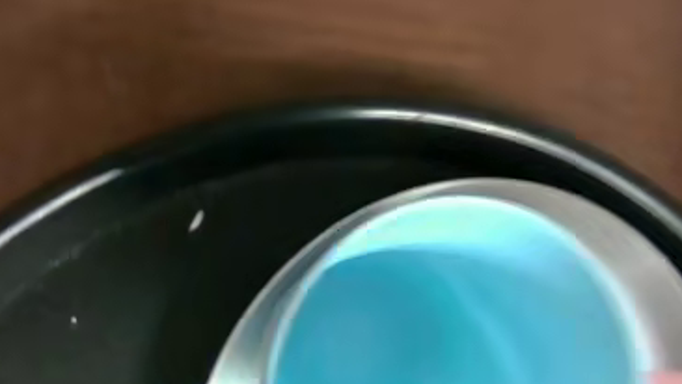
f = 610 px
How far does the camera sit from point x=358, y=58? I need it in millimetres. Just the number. 214
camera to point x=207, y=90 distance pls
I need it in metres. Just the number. 0.20
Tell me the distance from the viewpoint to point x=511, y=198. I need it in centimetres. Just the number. 20
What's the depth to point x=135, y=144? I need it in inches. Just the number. 7
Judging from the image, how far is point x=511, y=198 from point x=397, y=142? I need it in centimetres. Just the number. 4
